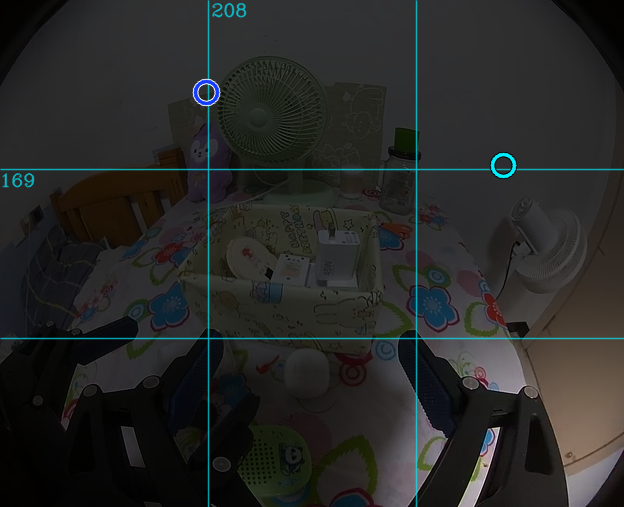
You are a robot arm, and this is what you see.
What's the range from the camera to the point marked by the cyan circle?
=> 49.3 cm
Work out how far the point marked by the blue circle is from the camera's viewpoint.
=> 47.1 cm
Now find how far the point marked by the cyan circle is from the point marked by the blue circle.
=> 86.6 cm
